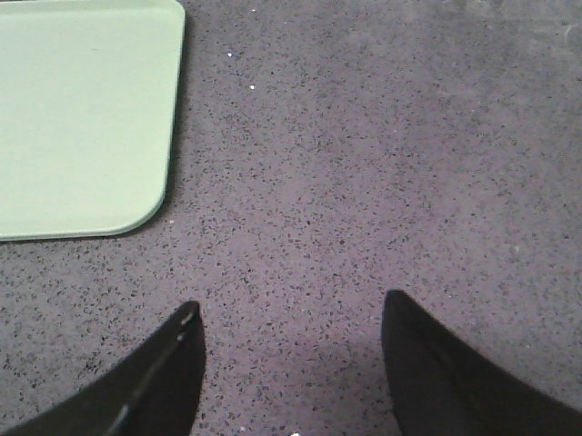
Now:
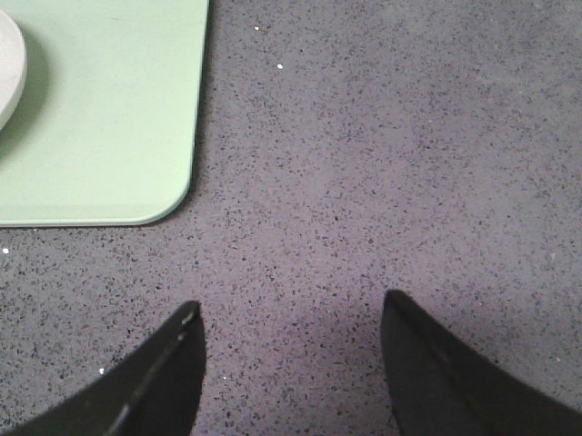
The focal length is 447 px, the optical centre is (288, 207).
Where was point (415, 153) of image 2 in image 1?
[382, 160]
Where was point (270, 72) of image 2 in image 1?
[243, 92]
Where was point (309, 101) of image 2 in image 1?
[281, 117]
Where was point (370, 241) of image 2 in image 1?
[341, 242]
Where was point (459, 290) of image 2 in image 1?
[429, 284]
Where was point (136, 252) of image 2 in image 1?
[112, 262]
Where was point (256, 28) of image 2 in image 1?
[230, 54]
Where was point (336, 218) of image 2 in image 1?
[308, 222]
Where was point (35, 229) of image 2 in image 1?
[12, 243]
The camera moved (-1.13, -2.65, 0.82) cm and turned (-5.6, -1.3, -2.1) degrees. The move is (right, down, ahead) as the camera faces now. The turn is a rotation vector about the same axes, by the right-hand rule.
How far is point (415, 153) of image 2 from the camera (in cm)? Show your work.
Match in image 1: (382, 160)
Lens distortion: small
Corrected for the turn = (382, 160) rotated by (5.6, 1.3, 2.1) degrees = (397, 119)
Shift in y = 119 − 153 = -34 px
Pixels from centre = 119 − 207 = -88 px
Depth = (focal length × move down − pixels from centre × move ahead) / shift = (447 × (-2.65) − (-88) × 0.82) / (-34) = (-1184.55 − (-72.16)) / (-34) = -1112.39 / (-34) = 32.7 cm
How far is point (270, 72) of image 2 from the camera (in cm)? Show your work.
Match in image 1: (243, 92)
Lens distortion: small
Corrected for the turn = (243, 92) rotated by (5.6, 1.3, 2.1) degrees = (257, 43)
Shift in y = 43 − 72 = -29 px
Pixels from centre = 43 − 207 = -164 px
Depth = (focal length × move down − pixels from centre × move ahead) / shift = (447 × (-2.65) − (-164) × 0.82) / (-29) = (-1184.55 − (-134.48)) / (-29) = -1050.07 / (-29) = 36.2 cm
